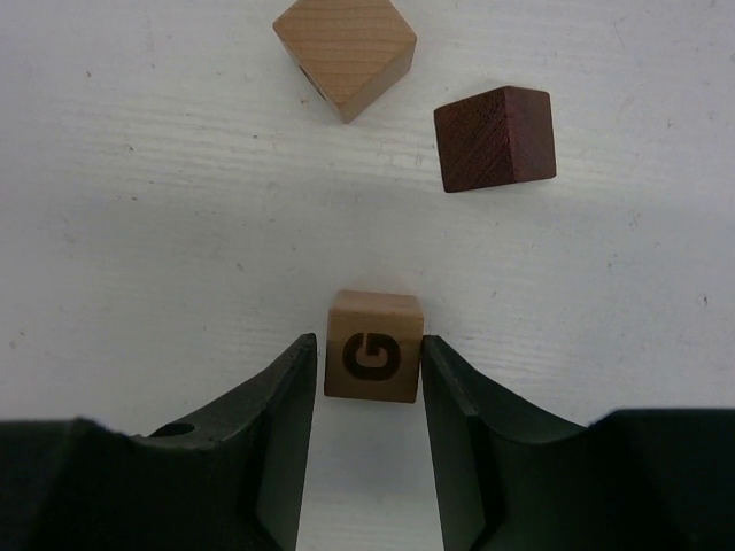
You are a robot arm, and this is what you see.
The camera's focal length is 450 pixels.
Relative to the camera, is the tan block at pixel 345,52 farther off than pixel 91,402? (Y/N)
N
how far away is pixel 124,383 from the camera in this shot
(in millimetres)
Close to 161 mm.
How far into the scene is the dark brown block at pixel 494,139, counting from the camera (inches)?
Close to 5.3 in.
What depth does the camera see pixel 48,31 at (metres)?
The depth is 0.140 m.
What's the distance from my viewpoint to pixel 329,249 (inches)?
Pixel 329,249 sits about 6.0 in away.
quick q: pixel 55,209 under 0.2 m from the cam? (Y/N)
Y
